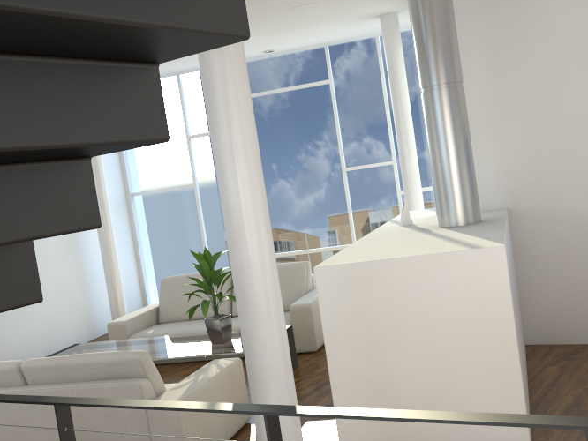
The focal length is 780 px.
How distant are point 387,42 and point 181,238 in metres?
3.09

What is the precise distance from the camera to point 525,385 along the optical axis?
3.40 metres

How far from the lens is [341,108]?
24.8 feet

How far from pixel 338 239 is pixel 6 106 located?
6.42 m

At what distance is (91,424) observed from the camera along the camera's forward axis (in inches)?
134

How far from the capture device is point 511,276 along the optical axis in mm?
3377

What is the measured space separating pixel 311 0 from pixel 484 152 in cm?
167

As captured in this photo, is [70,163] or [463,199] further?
[463,199]

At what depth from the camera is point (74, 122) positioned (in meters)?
1.46

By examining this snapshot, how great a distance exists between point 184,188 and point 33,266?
6111 millimetres

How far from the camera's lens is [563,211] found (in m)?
4.53

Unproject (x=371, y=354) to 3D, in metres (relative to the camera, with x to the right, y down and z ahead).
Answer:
(0.31, 0.53, 3.11)

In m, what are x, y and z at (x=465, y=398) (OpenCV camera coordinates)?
(0.67, 0.69, 3.02)

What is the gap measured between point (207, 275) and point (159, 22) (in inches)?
136

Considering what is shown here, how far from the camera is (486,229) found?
3.60 meters

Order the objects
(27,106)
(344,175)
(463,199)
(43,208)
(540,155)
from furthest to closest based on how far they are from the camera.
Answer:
(344,175), (540,155), (463,199), (43,208), (27,106)

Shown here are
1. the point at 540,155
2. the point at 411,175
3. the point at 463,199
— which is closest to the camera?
the point at 463,199

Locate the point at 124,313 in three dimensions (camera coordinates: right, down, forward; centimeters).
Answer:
(-157, 87, 725)

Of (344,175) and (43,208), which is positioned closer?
(43,208)

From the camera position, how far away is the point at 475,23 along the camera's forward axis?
4674 mm

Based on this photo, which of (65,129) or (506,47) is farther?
(506,47)

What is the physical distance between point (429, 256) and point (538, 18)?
214 centimetres

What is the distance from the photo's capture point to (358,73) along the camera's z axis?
7479 mm
